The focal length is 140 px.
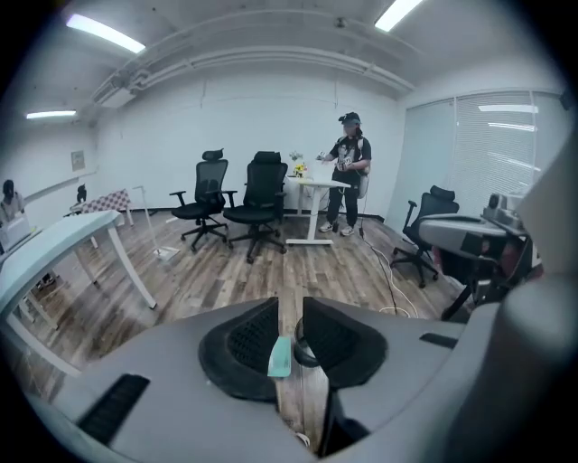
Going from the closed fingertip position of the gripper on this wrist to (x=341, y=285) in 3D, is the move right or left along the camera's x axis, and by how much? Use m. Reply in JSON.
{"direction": "right", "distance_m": 0.445}

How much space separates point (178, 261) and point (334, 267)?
1621 millimetres

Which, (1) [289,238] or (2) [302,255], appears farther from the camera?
(1) [289,238]

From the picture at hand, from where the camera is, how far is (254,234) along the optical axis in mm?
1477

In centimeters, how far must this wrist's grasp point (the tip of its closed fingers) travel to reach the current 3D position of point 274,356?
77.5

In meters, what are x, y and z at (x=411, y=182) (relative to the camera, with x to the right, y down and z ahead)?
(2.105, -0.845, 1.814)

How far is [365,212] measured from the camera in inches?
101.23

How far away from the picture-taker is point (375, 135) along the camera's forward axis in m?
1.935

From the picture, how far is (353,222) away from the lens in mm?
1935

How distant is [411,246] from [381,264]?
0.988m

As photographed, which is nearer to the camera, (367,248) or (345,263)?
(345,263)

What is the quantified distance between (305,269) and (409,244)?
1872 mm

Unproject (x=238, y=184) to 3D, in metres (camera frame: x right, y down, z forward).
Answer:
(-0.947, -0.881, 2.388)

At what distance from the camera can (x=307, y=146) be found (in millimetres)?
2135

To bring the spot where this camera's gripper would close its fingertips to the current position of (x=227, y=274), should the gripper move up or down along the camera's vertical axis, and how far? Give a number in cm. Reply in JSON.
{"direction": "down", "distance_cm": 33.5}

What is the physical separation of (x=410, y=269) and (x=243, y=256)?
191.9 centimetres

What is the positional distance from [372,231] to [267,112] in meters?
2.702

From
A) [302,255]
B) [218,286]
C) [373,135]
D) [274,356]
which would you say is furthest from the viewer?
[373,135]

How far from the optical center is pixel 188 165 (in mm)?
2136

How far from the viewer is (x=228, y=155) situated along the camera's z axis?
214.7cm

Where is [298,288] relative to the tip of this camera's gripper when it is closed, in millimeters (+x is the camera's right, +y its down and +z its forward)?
(65, 416, 942)

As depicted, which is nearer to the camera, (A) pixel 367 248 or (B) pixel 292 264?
(B) pixel 292 264

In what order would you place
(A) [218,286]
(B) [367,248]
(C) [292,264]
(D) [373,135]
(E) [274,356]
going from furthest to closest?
(D) [373,135], (B) [367,248], (C) [292,264], (A) [218,286], (E) [274,356]

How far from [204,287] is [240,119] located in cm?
254.5

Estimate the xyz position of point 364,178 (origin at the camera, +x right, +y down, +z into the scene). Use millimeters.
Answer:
(1022, -717, 1657)

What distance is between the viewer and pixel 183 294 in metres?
0.867

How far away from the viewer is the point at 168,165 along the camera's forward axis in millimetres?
2083
